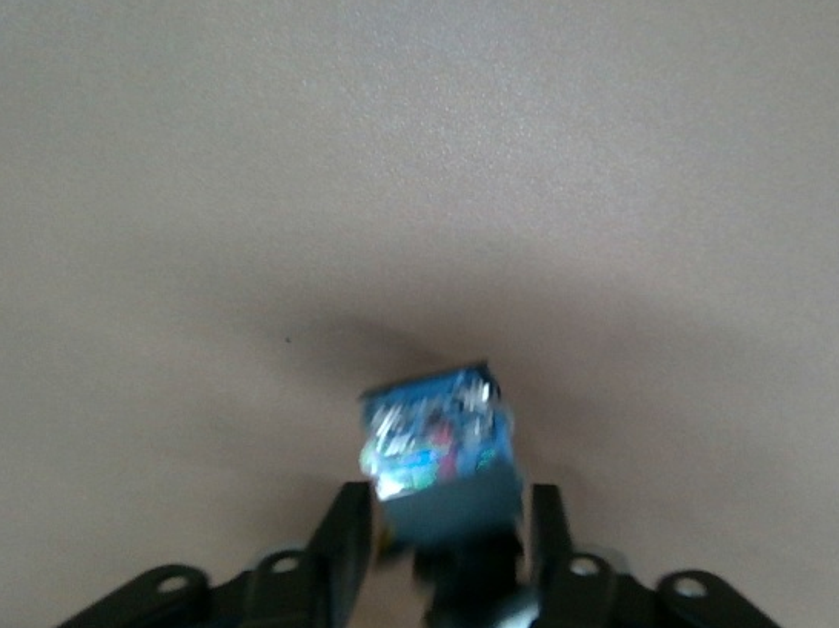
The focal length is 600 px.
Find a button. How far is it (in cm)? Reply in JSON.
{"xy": [435, 447], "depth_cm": 13.8}
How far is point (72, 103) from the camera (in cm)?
17.1
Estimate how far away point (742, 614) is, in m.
0.10
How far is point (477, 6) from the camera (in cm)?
16.5
